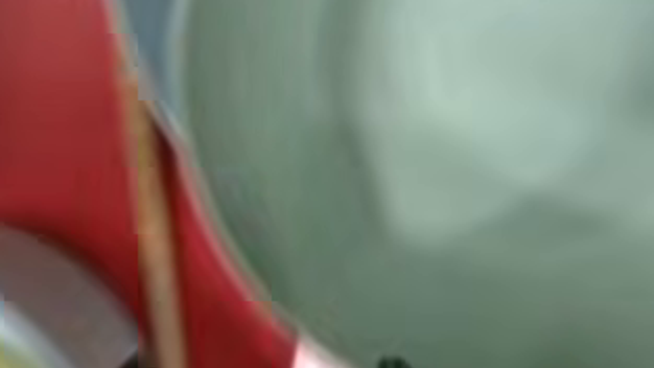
Question: What's the range from the camera to the pale blue-green bowl at (544,80) in mm?
Answer: 141 mm.

Question: Estimate the real-world distance between the spot at pixel (318,74) and the pale blue-green bowl at (544,80). (Unit: mm)
Answer: 46 mm.

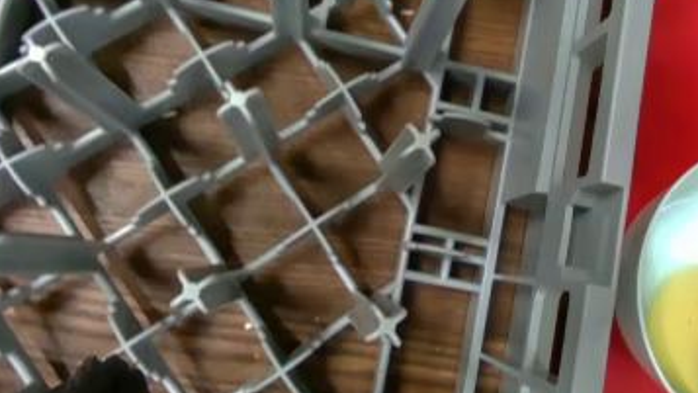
Question: What's the range from the camera to the grey rack at (567,208) in mm?
Answer: 198 mm.

Question: Estimate the real-world distance between the grey rack at (567,208) and the spot at pixel (245,30). (Unit: mm)
Answer: 154 mm.

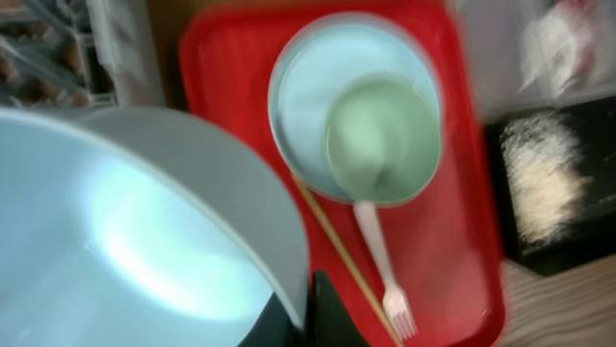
Question: What's the range from the camera to the spot at pixel (212,111) in mm?
Answer: 298 mm.

Question: Estimate the real-world distance between the spot at pixel (212,111) and the pale blue bowl at (144,231). (Unit: mm)
Answer: 186 mm.

